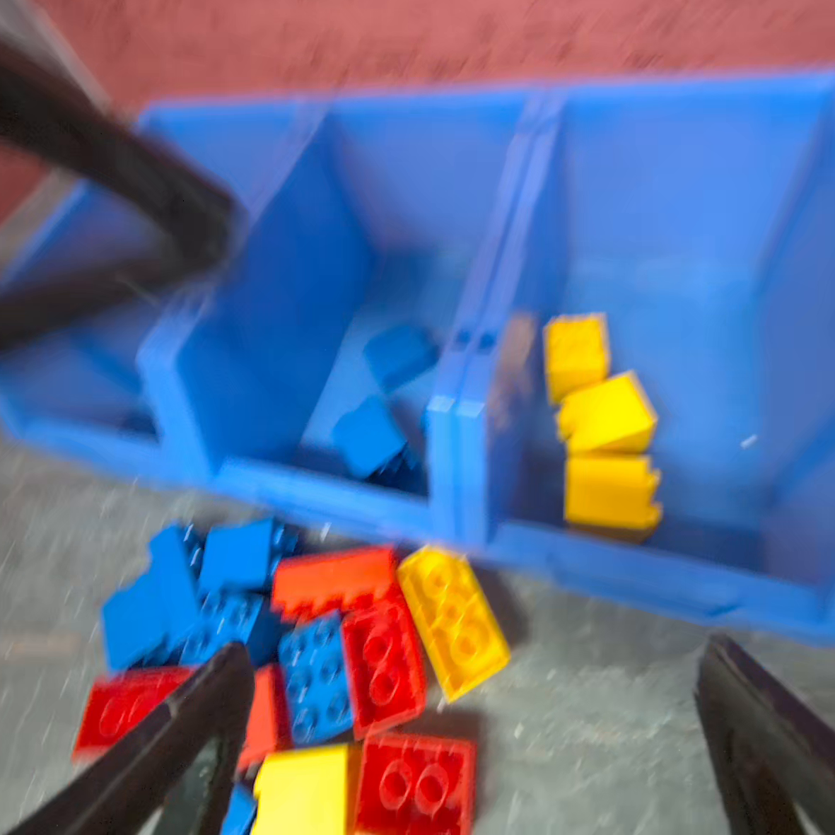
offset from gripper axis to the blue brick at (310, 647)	8.2 cm left, 12.3 cm down
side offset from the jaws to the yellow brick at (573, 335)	5.8 cm right
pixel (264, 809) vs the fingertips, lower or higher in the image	lower
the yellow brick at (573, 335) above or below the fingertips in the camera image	above
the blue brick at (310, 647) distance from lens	24.0 cm
